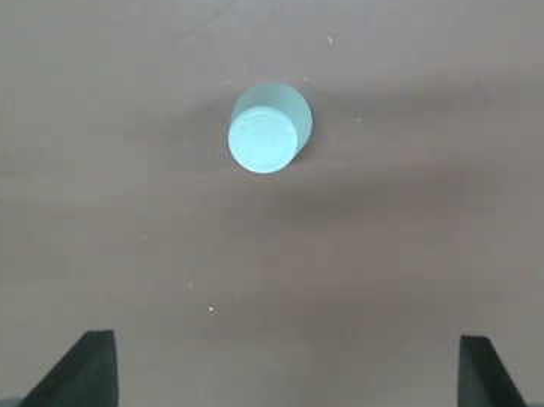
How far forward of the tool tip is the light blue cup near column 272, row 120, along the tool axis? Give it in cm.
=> approximately 31.0 cm
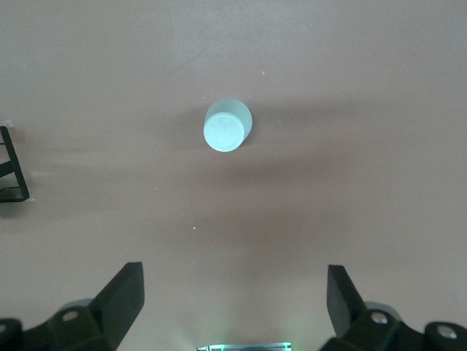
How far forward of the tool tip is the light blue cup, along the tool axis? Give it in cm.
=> approximately 27.1 cm
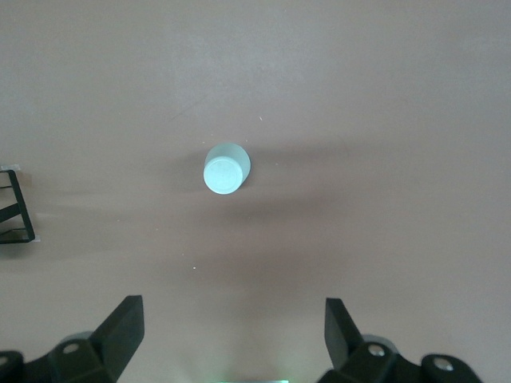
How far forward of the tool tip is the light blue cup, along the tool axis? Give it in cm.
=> approximately 28.3 cm
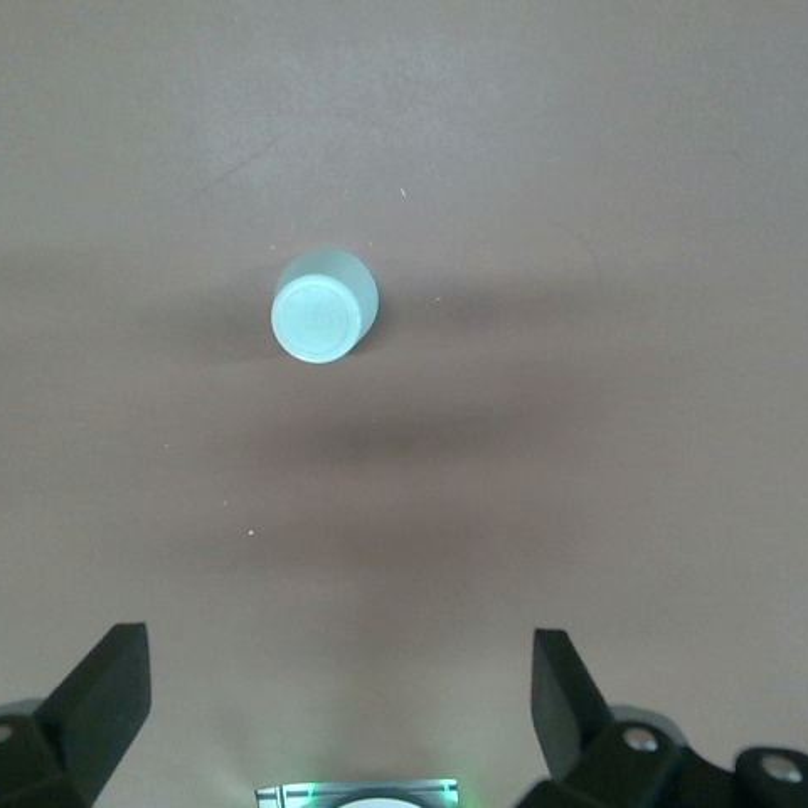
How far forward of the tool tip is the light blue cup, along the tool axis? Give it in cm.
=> approximately 25.0 cm
